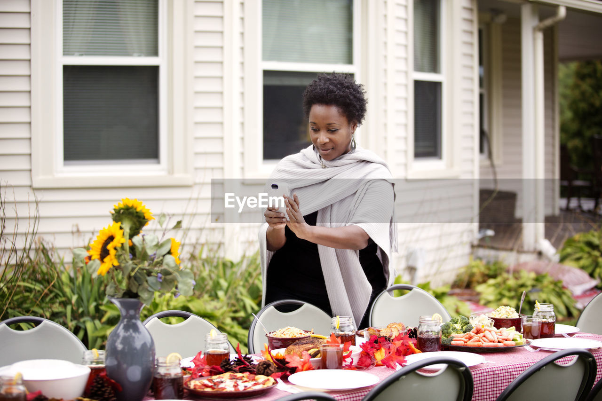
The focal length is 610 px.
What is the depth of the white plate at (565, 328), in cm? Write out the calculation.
Edges: (554, 329), (579, 330)
True span ≈ 12.7 cm
Apparent span = sqrt((579 - 554)^2 + (330 - 329)^2) = 25 px
Depth = focal length * true span / apparent span = 610 * 12.7 / 25 = 309.9 cm
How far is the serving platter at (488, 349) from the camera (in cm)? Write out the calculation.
Edges: (441, 347), (522, 347)
True span ≈ 34.9 cm
Apparent span = 522 - 441 = 81 px
Depth = focal length * true span / apparent span = 610 * 34.9 / 81 = 262.8 cm
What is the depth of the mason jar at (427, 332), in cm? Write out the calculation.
Edges: (429, 315), (428, 351)
True span ≈ 15.3 cm
Apparent span = sqrt((429 - 428)^2 + (351 - 315)^2) = 36 px
Depth = focal length * true span / apparent span = 610 * 15.3 / 36 = 259.2 cm
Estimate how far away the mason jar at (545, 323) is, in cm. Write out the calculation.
Edges: (543, 303), (546, 337)
True span ≈ 16.4 cm
Apparent span = sqrt((546 - 543)^2 + (337 - 303)^2) = 34 px
Depth = focal length * true span / apparent span = 610 * 16.4 / 34 = 294.2 cm
